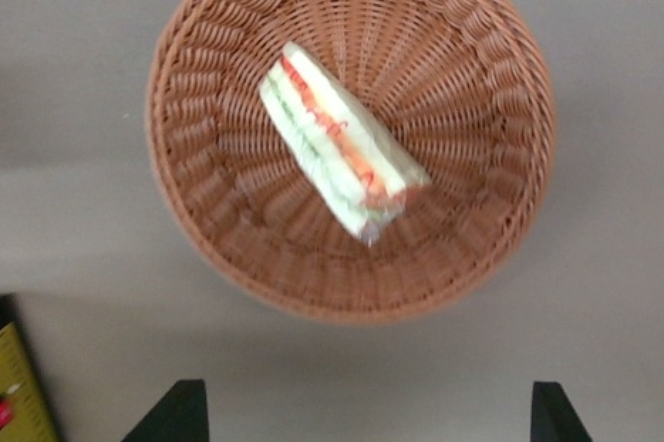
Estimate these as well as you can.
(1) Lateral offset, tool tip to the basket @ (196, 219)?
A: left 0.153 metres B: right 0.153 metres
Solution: A
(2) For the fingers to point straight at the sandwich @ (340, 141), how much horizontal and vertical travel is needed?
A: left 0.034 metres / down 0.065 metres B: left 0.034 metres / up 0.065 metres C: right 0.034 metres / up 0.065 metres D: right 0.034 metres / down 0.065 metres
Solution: B
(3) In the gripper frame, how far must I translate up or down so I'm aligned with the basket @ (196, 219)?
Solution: Up 0.003 metres
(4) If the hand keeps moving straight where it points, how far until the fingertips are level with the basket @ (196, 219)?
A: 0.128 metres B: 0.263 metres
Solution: B
